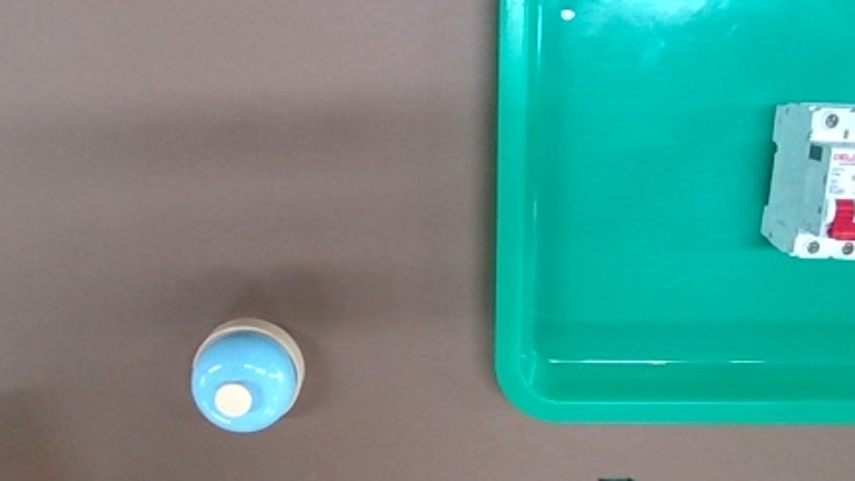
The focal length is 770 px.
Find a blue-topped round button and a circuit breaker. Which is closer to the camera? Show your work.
Blue-topped round button: pixel (251, 367), depth ≈ 42.2 cm
Circuit breaker: pixel (838, 180), depth ≈ 35.5 cm
Compare the depths: 35.5 < 42.2
Answer: circuit breaker
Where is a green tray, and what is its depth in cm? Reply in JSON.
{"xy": [653, 46], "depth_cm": 40.7}
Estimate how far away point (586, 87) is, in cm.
41.3
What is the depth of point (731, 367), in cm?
44.3
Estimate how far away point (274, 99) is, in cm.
42.0
